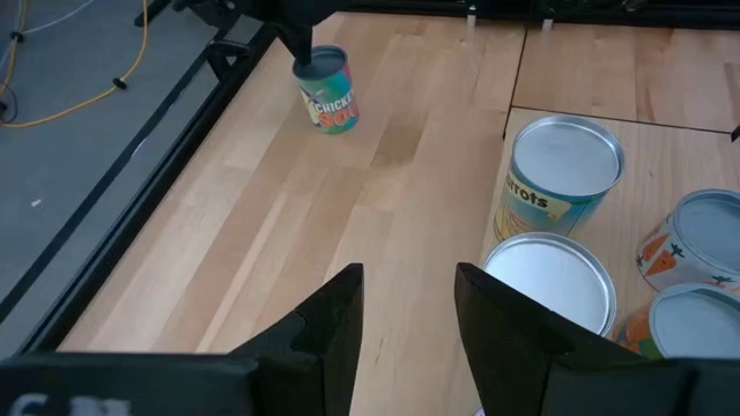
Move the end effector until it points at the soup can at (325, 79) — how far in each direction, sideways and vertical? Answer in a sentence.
I'd say 0.065m to the left and 0.052m up.

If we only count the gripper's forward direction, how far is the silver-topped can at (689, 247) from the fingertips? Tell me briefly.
About 0.123m, forward only.

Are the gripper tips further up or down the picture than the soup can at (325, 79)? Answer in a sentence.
The gripper tips are further down in the picture.

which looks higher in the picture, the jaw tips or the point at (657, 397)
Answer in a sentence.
In the picture, the jaw tips appear higher than the point at (657, 397).

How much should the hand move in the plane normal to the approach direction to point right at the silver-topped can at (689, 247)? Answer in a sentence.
You'd move 0.195m to the right and 0.049m down.

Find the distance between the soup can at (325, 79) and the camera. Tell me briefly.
Roughly 0.416m.

